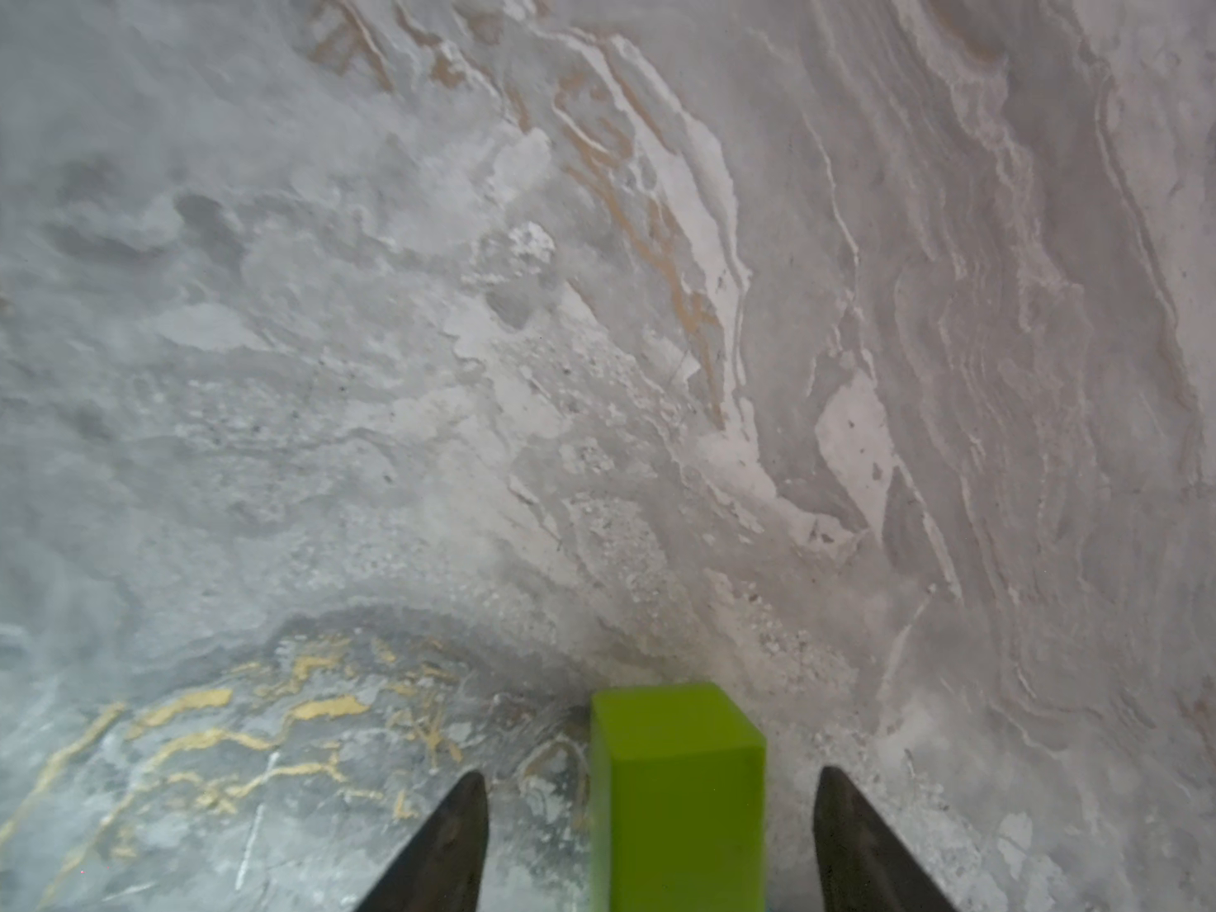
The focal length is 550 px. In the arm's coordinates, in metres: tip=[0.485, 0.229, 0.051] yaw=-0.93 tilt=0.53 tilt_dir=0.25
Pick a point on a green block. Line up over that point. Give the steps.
Green block: pixel (676, 814)
Going straight down, the gripper lands at: (659, 801)
Gap right in the picture ≈ 0.003 m
Gap up in the picture ≈ -0.002 m
Picture right, in the arm's axes = (cos(yaw), sin(yaw)) = (cos(-0.93), sin(-0.93)) = (0.598, -0.802)
Picture up, in the arm's axes = (-sin(yaw), cos(yaw)) = (0.802, 0.598)
Move = gap right * picture right + gap up * picture up = 0.003 * (0.598, -0.802) + (-0.002) * (0.802, 0.598) = (0.000, -0.004) m
Target = tip + move = (0.485, 0.229) + (0.000, -0.004) = (0.485, 0.225) m
Distance to move = sqrt(0.000^2 + (-0.004)^2) = 0.004 m
Lined up to begin with (within 0.02 m)? 0.004 < 0.02, so yes
